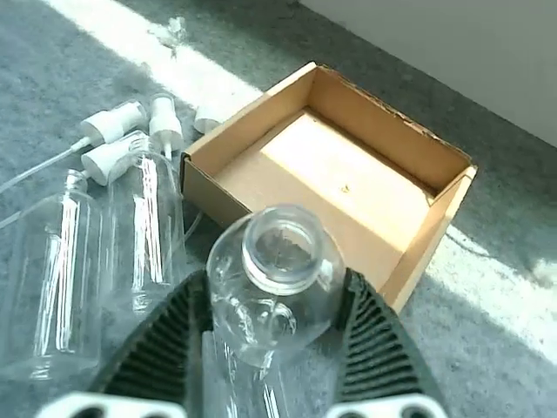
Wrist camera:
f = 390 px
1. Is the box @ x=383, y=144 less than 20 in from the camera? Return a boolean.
true
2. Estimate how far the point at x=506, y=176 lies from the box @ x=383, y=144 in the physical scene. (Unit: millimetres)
about 116 mm
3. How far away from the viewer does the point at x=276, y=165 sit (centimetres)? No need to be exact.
about 28 cm
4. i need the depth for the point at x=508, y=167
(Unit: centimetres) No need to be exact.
about 34 cm
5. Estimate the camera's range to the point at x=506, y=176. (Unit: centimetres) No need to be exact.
about 33 cm
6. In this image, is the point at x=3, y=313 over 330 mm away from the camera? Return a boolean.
false
